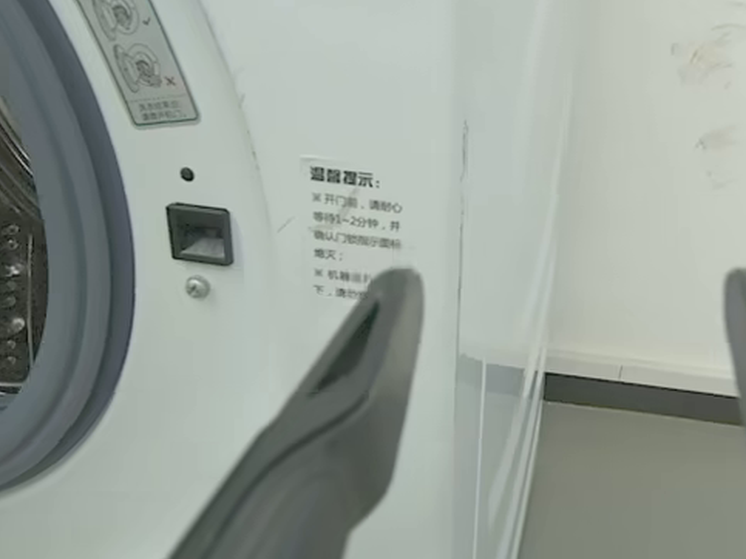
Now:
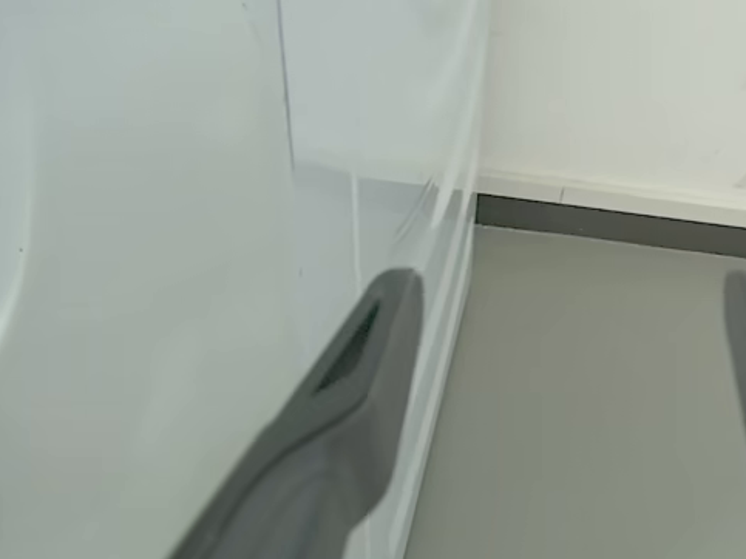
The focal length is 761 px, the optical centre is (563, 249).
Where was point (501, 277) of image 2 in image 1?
[571, 451]
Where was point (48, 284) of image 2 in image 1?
hidden
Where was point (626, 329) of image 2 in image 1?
[686, 506]
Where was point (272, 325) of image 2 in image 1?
[426, 538]
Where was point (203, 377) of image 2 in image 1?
out of view
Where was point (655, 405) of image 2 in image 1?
out of view
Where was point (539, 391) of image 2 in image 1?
out of view
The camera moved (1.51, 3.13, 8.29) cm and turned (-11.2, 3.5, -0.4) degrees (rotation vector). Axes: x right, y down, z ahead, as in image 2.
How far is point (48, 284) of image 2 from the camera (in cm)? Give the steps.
In image 1: hidden, so can't triangulate
Depth by eye ≈ 22.9 cm
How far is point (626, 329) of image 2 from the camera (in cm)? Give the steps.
In image 1: (686, 506)
Lens distortion: small
With the camera's turn undone = (686, 506) rotated by (11.2, -3.5, 0.4) degrees = (633, 348)
Shift in y = 348 − 329 = 19 px
Pixels from centre = 348 − 249 = 99 px
Depth = (focal length × move down − pixels from centre × move ahead) ÷ shift = (761 × 3.13 − 99 × 8.29) ÷ 19 = (2381.93 − 820.71) ÷ 19 = 1561.22 ÷ 19 = 82.2 cm
